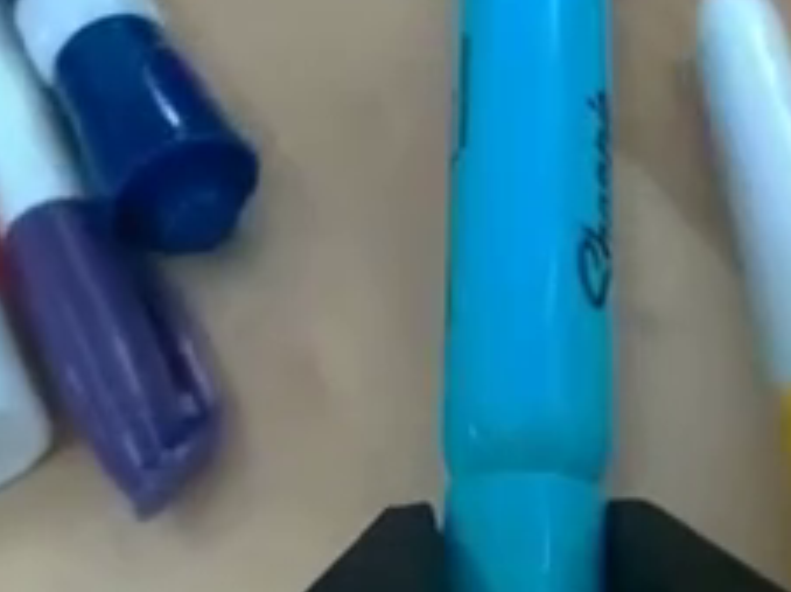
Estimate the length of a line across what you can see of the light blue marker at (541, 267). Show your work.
True span: about 1.6 cm
Endpoints: (449, 267), (610, 267)
Apparent span = 610 - 449 = 161 px
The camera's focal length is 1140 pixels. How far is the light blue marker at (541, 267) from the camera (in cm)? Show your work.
Distance from the camera = focal length * true span / apparent span = 1140 * 1.6 / 161 = 11.3 cm
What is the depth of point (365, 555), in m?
0.092
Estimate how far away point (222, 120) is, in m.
0.127
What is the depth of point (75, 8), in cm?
13.3
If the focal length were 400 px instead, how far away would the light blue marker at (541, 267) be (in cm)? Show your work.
Distance from the camera = focal length * true span / apparent span = 400 * 1.6 / 161 = 4.0 cm
